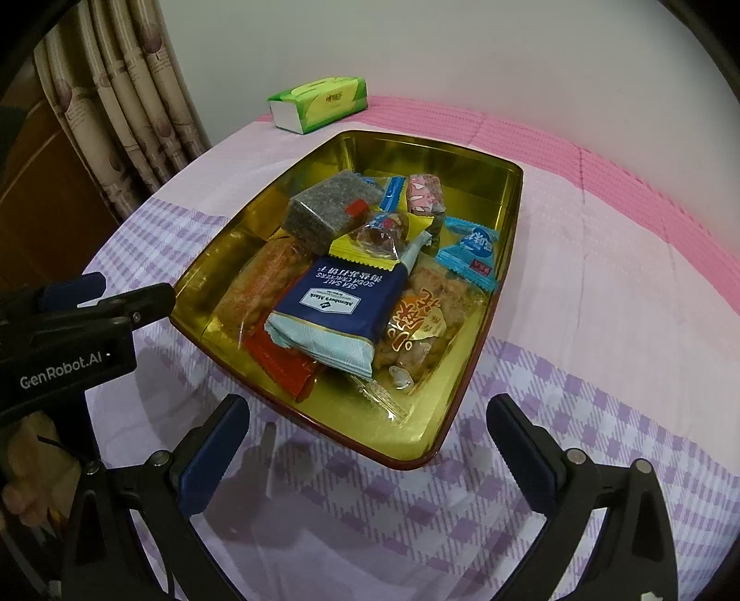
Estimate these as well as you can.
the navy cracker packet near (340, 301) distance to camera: 14.1 cm.
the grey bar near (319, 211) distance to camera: 15.4 cm.
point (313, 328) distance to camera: 13.1 cm.
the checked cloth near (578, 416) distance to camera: 13.0 cm.
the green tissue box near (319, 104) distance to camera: 33.0 cm.
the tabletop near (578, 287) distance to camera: 17.8 cm.
